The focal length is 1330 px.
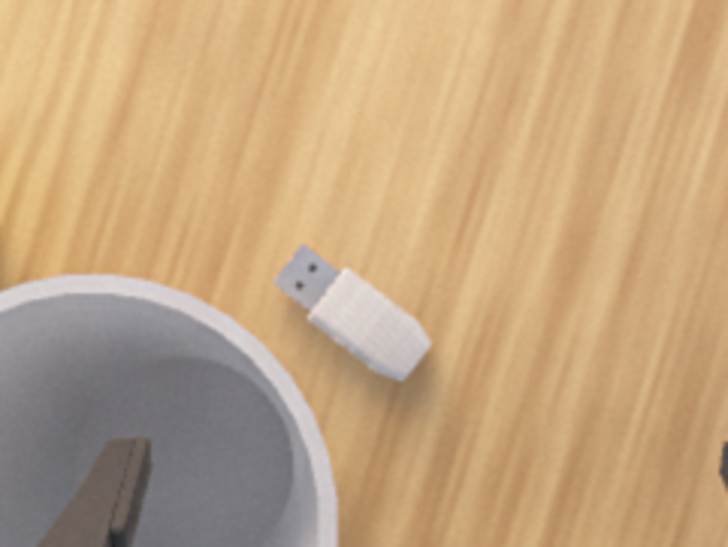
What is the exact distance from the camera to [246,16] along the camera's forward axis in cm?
32.8

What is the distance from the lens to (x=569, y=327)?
322 millimetres

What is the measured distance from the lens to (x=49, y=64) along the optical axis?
329mm

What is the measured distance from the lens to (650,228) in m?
0.322

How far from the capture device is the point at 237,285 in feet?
1.066

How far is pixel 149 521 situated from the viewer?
0.319 meters

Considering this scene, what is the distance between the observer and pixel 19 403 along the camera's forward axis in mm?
276
